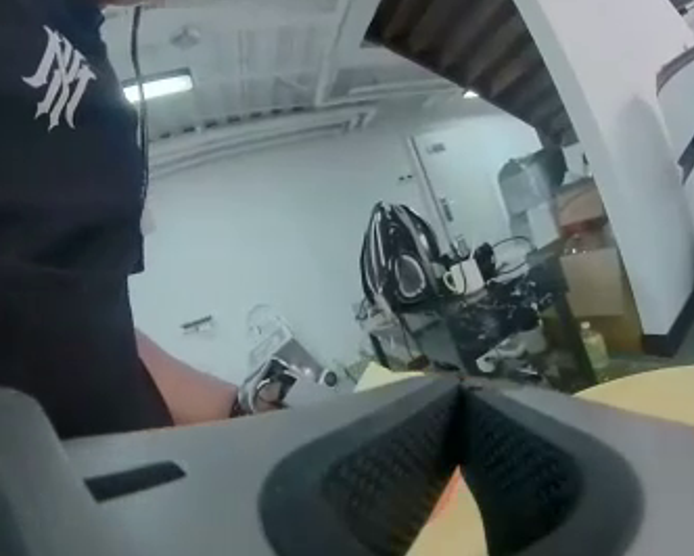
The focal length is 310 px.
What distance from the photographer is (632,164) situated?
2.474 ft

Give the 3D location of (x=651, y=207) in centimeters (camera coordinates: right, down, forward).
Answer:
(109.2, -22.8, 76.7)

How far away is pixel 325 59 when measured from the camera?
6.504ft

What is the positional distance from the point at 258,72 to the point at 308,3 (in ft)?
2.558

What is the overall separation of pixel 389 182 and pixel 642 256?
2.812 metres

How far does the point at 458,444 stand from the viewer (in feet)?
0.341

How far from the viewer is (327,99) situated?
2.574 m

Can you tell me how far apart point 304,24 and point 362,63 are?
649 mm

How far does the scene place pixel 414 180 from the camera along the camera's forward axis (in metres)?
3.385

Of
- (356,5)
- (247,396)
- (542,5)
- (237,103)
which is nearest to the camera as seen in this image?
(247,396)

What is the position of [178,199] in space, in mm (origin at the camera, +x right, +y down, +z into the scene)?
(-1603, -669, 2953)

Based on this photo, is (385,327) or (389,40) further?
(389,40)

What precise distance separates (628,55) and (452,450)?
5.452ft

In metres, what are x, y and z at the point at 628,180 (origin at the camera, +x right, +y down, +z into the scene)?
(0.953, -0.320, 0.753)

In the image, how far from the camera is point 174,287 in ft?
9.581

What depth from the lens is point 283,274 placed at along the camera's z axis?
3.092 m

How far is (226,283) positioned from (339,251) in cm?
108.1

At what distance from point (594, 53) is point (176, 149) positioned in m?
3.084

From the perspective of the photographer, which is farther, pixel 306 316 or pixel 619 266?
pixel 306 316

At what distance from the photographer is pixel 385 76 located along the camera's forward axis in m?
2.576

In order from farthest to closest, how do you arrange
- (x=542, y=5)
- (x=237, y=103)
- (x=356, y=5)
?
(x=237, y=103) → (x=356, y=5) → (x=542, y=5)

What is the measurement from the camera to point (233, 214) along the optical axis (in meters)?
3.038

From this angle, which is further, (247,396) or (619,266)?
(619,266)
